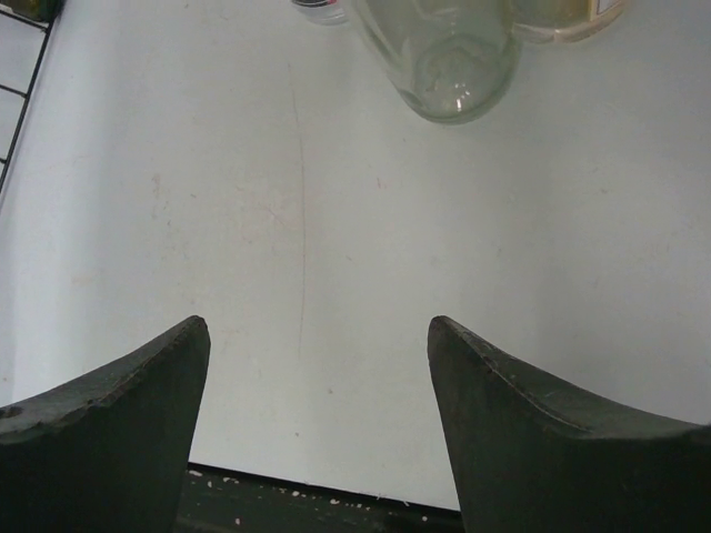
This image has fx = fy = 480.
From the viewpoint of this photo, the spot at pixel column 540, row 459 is 2.9 in away.
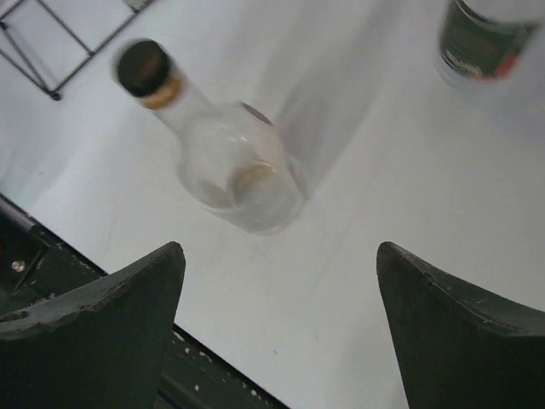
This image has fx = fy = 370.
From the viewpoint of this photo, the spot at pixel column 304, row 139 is 16.6 in away.
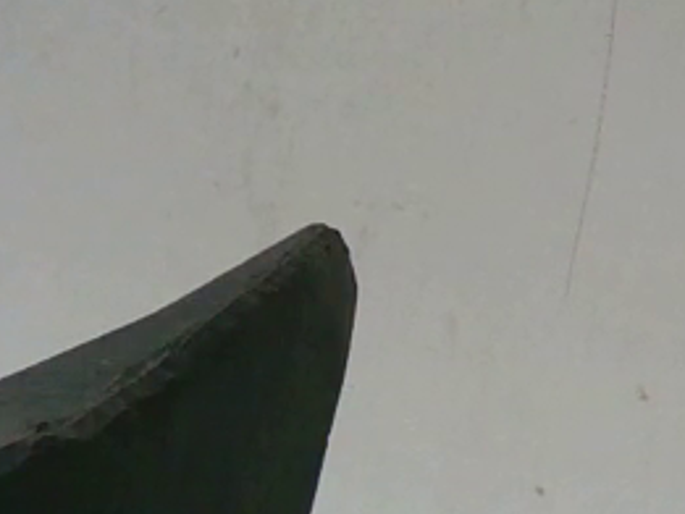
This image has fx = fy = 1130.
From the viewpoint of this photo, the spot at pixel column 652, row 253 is 13.2 in away.
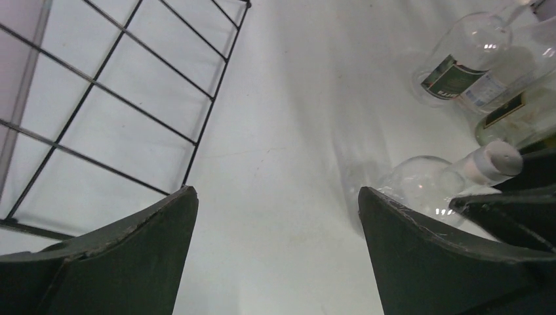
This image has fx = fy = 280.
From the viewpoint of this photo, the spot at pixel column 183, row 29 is 20.9 in away.
